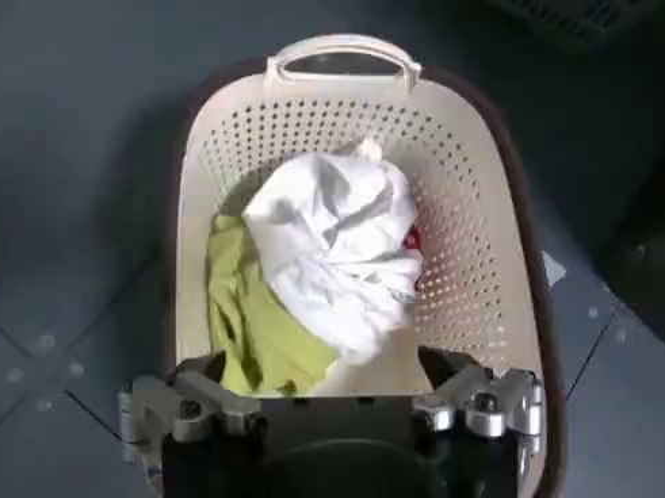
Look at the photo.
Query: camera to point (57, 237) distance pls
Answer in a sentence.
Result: The distance from the camera to point (57, 237) is 527mm.
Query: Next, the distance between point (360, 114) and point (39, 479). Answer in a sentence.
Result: Taking depth into account, point (360, 114) and point (39, 479) are 516mm apart.
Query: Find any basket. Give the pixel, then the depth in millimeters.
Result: (340, 54), 404mm
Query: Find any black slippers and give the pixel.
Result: I don't see any black slippers in this image.
